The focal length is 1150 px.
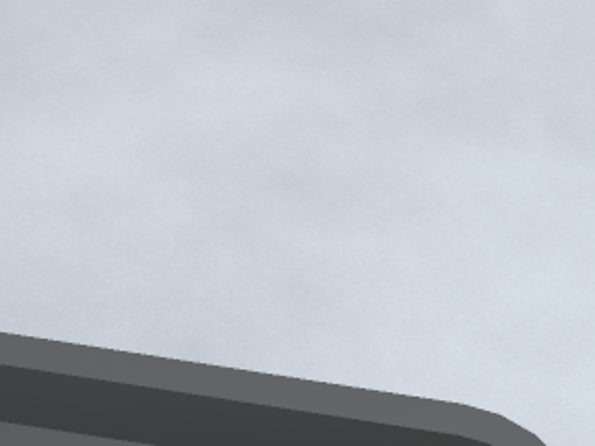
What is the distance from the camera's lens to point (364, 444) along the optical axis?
0.188 m

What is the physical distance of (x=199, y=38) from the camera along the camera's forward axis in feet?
0.907

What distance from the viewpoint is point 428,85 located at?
275 mm

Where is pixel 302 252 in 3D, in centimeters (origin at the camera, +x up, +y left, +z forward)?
(-0.6, -0.1, 23.3)

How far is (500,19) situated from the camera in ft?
0.978

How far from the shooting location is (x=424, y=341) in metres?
0.221

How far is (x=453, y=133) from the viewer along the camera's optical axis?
0.265 m

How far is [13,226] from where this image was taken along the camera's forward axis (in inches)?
8.96

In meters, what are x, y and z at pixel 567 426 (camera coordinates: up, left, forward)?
(-0.037, -0.049, 0.212)

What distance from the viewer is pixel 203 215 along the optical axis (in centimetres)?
23.6

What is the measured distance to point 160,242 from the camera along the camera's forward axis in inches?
9.04

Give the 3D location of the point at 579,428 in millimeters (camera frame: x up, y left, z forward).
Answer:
(-38, -52, 212)
